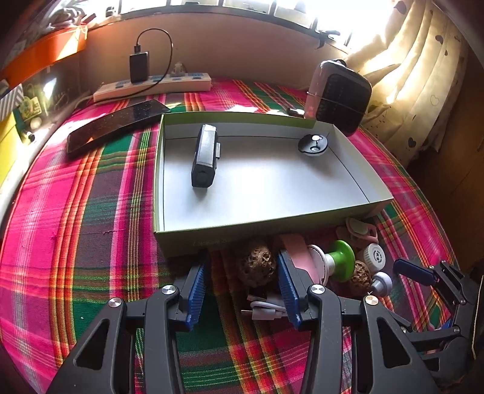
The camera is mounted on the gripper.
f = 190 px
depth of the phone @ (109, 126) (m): 0.187
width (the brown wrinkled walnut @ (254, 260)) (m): 0.023
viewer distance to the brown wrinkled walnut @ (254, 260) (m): 0.104
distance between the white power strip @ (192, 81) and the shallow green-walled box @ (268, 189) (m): 0.286
